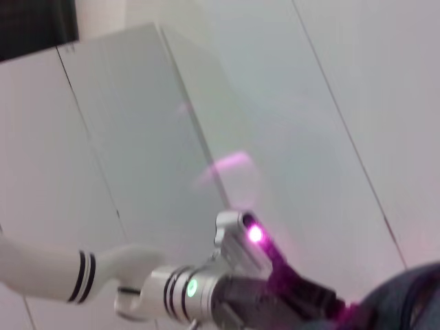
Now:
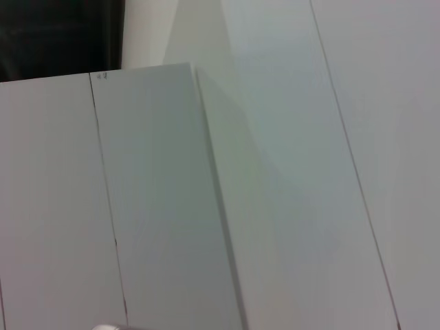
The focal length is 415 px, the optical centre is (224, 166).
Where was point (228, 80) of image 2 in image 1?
[196, 31]
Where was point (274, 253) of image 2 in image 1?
[266, 183]
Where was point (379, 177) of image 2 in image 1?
[348, 87]
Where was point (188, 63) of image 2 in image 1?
[152, 22]
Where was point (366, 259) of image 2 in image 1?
[348, 163]
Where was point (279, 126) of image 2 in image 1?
[253, 64]
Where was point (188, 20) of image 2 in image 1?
out of view
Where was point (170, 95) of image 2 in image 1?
[141, 58]
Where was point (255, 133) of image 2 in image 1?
[231, 77]
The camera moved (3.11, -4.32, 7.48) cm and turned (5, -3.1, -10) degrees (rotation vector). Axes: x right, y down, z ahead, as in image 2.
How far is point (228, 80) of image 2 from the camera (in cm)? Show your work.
Same point in image 1: (196, 31)
Lens distortion: small
Corrected for the turn = (196, 31) rotated by (-5, 3.1, 10) degrees = (239, 69)
Parallax in x = 239 - 228 = 11 px
Pixels from centre = 239 - 224 = 15 px
Depth = (focal length * move right - pixels from centre * move ahead) / parallax = (415 * 3.11 - 15 * 7.48) / 11 = (1290.65 - 112.2) / 11 = 1178.45 / 11 = 107.1 cm
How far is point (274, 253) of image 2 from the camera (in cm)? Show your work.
Same point in image 1: (266, 183)
Lens distortion: small
Corrected for the turn = (266, 183) rotated by (-5, 3.1, 10) degrees = (282, 229)
Parallax in y = 229 - 253 = -24 px
Pixels from centre = 229 - 166 = 63 px
Depth = (focal length * move down - pixels from centre * move ahead) / parallax = (415 * (-4.32) - 63 * 7.48) / (-24) = (-1792.8 - 471.24) / (-24) = -2264.04 / (-24) = 94.3 cm
